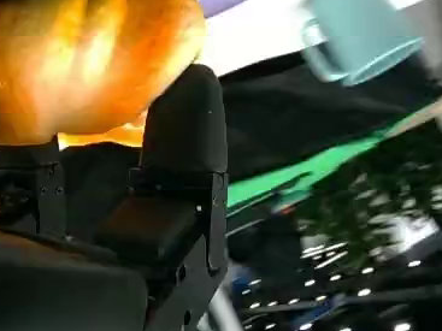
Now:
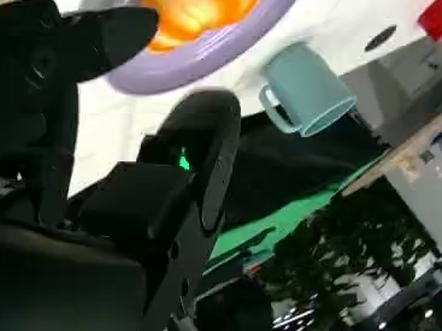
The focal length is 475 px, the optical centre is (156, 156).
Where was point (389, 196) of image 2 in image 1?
[439, 138]
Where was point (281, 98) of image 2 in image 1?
[327, 35]
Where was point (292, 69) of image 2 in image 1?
[342, 1]
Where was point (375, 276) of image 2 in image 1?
[413, 217]
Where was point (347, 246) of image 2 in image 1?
[388, 184]
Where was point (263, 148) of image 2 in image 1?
[304, 88]
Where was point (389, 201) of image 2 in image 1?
[439, 142]
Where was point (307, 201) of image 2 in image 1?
[349, 147]
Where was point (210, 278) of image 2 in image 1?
[237, 217]
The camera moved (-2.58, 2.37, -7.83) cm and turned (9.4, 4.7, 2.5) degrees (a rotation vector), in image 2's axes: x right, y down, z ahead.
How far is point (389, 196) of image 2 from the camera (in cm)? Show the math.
Same point in image 1: (439, 138)
Lens distortion: small
With the camera's turn undone = (439, 138) rotated by (-9.4, -4.7, -2.5) degrees = (390, 204)
Disparity in y = 204 − 196 = 8 px, too small to triangulate
Depth ≈ 357.4 cm
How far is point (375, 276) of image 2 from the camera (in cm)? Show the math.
Same point in image 1: (413, 217)
Lens distortion: small
With the camera's turn undone = (413, 217) rotated by (-9.4, -4.7, -2.5) degrees = (376, 284)
Disparity in y = 284 − 276 = 8 px, too small to triangulate
Depth ≈ 363.9 cm
